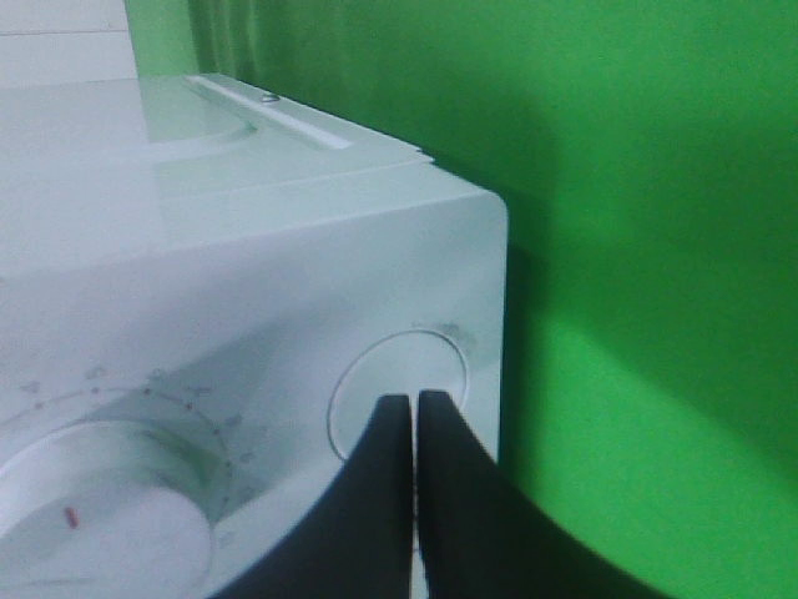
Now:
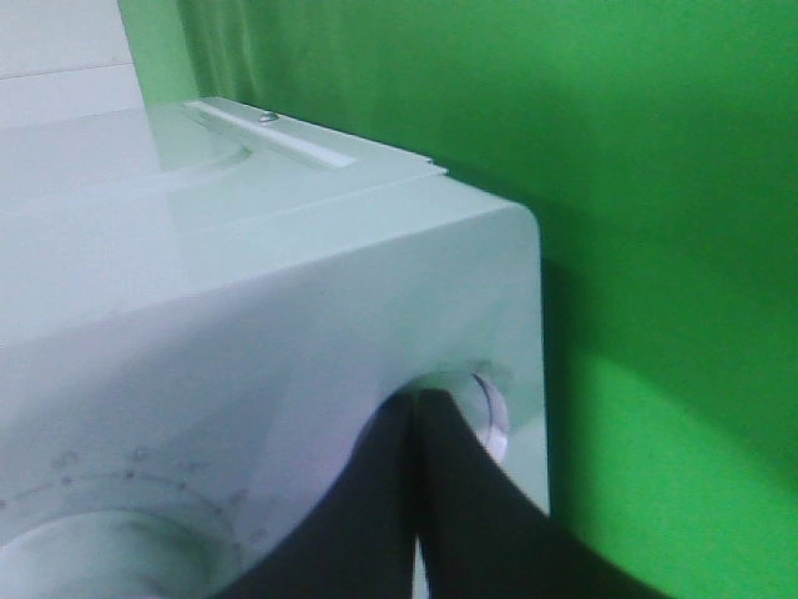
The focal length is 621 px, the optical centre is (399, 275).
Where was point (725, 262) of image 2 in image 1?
[656, 254]
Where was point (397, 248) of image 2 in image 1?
[386, 221]
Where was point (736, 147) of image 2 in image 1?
[671, 159]
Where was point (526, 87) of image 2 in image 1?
[508, 94]
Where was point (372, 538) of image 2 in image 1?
on the gripper
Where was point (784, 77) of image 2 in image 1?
[712, 105]
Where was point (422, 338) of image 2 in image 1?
[401, 301]
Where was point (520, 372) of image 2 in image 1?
[482, 339]
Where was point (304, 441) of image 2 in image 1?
[294, 378]
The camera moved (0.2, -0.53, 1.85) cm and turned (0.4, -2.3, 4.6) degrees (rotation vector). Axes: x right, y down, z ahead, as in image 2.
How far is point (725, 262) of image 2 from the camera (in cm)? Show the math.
In image 1: (656, 254)
Lens distortion: small
With the camera's turn undone = (656, 254) rotated by (-0.4, 2.3, -4.6) degrees = (683, 236)
Shift in x = 683 − 725 = -42 px
Pixels from centre = 683 − 399 = 284 px
Depth = (focal length × move right − pixels from centre × move ahead) ÷ shift = (621 × 0.2 − 284 × 1.85) ÷ (-42) = (124.2 − 525.4) ÷ (-42) = -401.2 ÷ (-42) = 9.6 cm
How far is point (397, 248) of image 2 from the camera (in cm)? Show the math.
In image 1: (386, 221)
Lens distortion: small
With the camera's turn undone = (386, 221) rotated by (-0.4, 2.3, -4.6) degrees = (407, 226)
Shift in y = 226 − 248 = -22 px
Pixels from centre = 226 − 275 = -49 px
Depth = (focal length × move down − pixels from centre × move ahead) ÷ shift = (621 × (-0.53) − (-49) × 1.85) ÷ (-22) = (-329.13 − (-90.65)) ÷ (-22) = -238.48 ÷ (-22) = 10.8 cm
